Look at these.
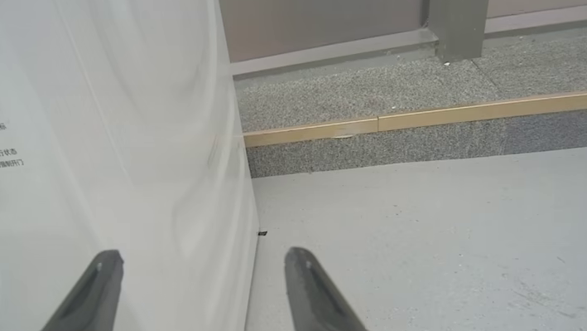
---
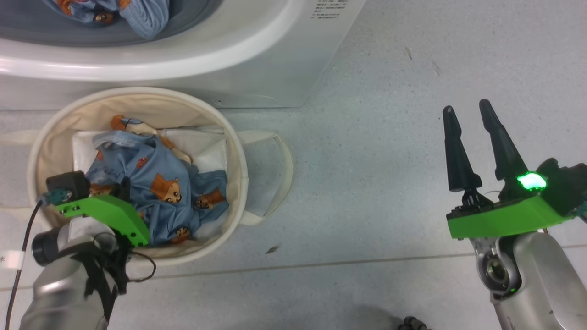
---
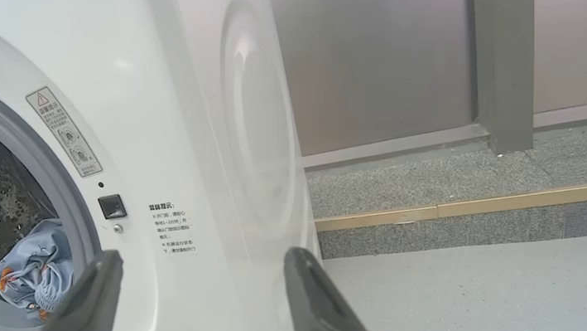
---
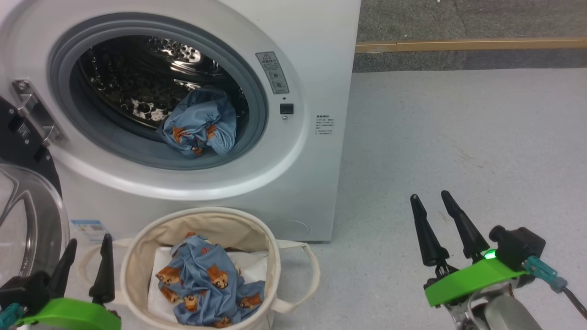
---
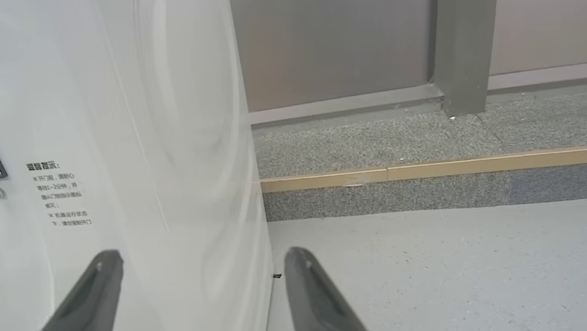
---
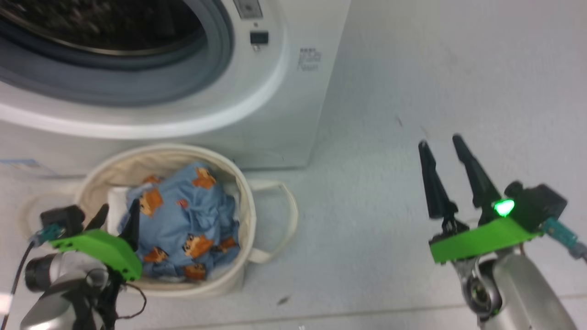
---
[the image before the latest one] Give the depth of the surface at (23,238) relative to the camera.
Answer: roughly 0.274 m
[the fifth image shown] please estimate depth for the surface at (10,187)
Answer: roughly 0.253 m
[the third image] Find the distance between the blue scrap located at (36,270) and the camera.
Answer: roughly 0.410 m
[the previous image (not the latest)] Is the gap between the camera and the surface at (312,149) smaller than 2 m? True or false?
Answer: true
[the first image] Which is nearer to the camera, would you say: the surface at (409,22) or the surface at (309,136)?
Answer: the surface at (309,136)
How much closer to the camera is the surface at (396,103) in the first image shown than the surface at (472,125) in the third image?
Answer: 0.299 m
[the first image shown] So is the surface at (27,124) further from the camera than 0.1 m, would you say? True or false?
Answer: true
